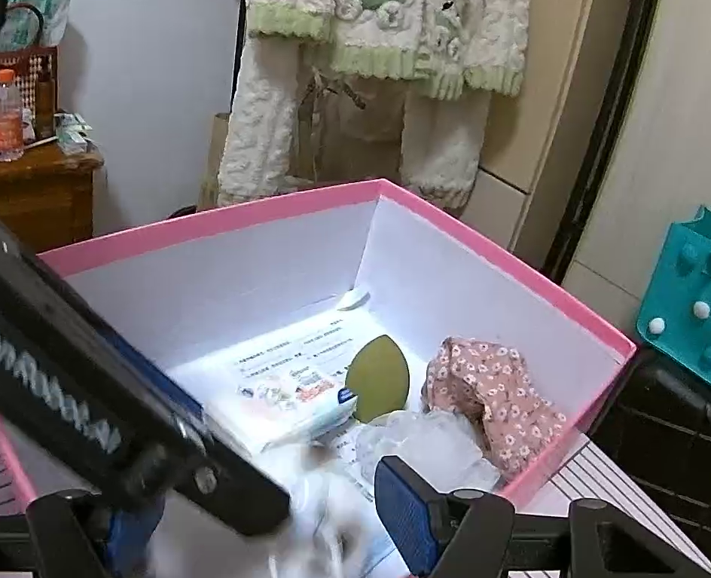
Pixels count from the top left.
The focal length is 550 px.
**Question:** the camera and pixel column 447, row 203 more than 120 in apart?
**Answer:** No.

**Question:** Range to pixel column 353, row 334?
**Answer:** 408 mm.

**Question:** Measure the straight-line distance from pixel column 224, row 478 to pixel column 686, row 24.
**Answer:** 1004 mm.

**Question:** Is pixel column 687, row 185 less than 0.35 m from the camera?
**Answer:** No.

